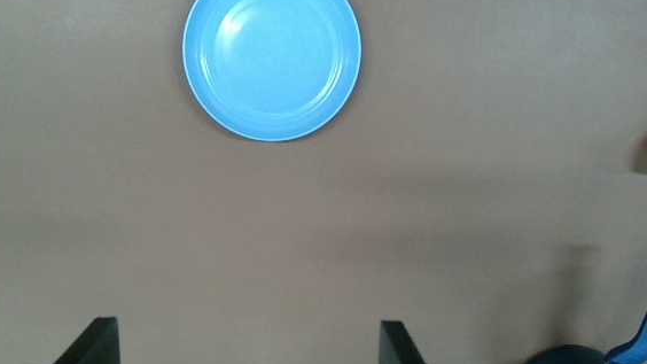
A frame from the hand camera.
**What's the depth of the blue plate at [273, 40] in this frame in centimeters?**
Its depth is about 50.3 cm.

**Distance and direction, both horizontal and vertical, from the gripper's aim to the blue plate in centimeters?**
Slide 0.4 cm right and 16.5 cm up.

